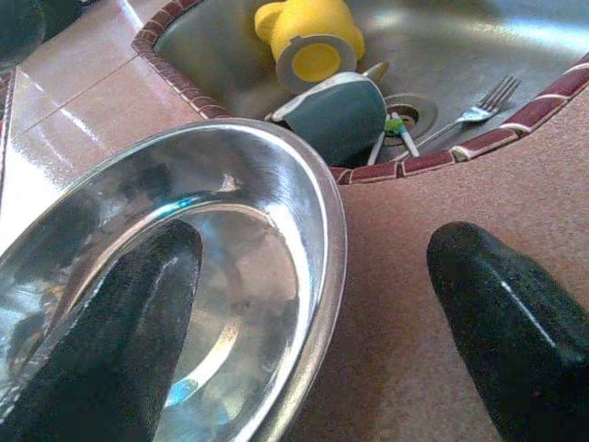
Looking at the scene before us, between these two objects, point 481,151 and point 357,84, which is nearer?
point 481,151

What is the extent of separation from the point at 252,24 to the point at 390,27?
0.556 feet

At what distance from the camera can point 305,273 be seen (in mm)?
121

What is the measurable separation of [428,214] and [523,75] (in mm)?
306

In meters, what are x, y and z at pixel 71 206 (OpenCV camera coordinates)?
(-0.093, -0.004, 0.155)

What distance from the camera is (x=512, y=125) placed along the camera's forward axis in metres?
0.13

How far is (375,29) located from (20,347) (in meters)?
0.48

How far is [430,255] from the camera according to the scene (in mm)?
97

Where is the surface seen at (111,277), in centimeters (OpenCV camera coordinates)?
(-3.4, 1.2, 6.9)

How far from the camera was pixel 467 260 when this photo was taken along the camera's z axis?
0.261ft

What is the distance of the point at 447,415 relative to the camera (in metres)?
0.08

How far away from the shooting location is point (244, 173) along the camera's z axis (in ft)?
0.47

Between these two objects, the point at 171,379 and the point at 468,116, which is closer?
the point at 171,379

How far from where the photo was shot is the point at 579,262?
9.2 centimetres

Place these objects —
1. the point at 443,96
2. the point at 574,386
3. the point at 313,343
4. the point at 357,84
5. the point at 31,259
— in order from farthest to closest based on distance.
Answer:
the point at 443,96 → the point at 357,84 → the point at 31,259 → the point at 313,343 → the point at 574,386

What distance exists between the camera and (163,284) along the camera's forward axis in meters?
0.07

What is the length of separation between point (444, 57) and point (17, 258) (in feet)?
1.38

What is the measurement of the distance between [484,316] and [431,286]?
3.0 centimetres

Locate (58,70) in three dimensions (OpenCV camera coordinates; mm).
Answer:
(-267, -165, 423)

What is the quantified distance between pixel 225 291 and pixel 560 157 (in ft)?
0.39

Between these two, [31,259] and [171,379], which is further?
[31,259]

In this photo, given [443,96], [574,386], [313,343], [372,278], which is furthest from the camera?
[443,96]

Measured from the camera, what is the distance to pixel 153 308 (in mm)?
68
